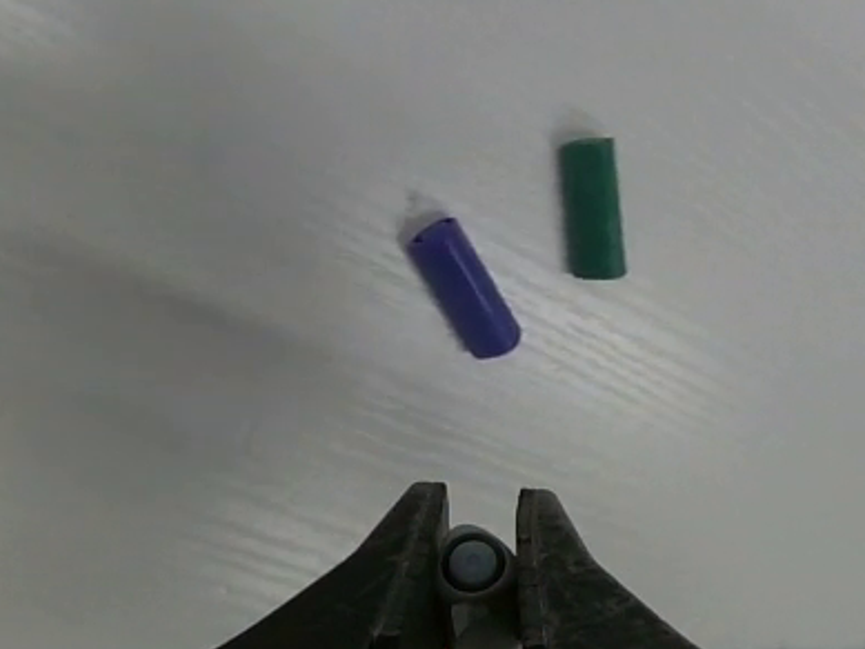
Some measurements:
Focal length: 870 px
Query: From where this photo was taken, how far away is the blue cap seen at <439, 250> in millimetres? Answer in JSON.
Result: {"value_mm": 180}
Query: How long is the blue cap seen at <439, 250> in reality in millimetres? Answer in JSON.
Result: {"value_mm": 32}
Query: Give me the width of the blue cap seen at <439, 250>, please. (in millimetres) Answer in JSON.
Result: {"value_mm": 12}
